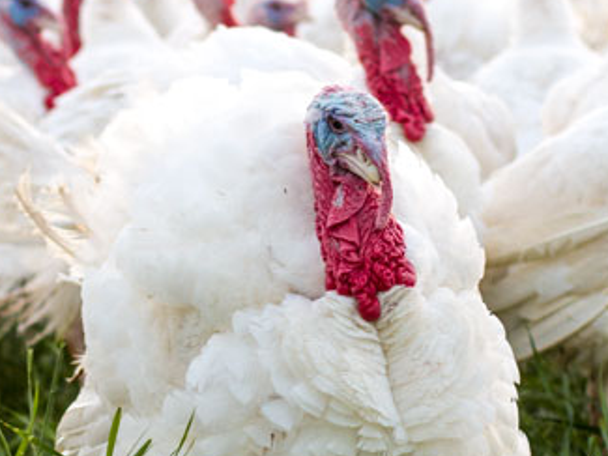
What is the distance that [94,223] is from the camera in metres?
3.27

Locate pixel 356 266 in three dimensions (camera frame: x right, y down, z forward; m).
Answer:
(0.08, 0.06, 2.83)

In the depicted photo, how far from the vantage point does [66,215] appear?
353 centimetres

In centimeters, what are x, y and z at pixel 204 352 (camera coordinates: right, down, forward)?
(-16, 19, 289)

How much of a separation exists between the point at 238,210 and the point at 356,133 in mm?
232

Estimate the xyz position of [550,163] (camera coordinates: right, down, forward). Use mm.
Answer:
(578, -150, 4395)

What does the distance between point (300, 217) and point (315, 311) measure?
19 centimetres

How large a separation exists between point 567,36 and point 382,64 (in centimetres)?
217

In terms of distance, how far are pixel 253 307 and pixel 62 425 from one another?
62 cm

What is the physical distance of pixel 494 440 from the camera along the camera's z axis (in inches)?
118

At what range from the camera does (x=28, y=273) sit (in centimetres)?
472

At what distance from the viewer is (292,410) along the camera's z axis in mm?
2799

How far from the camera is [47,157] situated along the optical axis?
480cm

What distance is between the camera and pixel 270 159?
9.83 ft

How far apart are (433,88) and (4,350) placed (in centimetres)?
149

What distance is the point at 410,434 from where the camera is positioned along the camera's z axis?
9.26 feet

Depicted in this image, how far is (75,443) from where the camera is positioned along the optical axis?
327 centimetres

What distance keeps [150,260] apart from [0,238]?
1894 mm
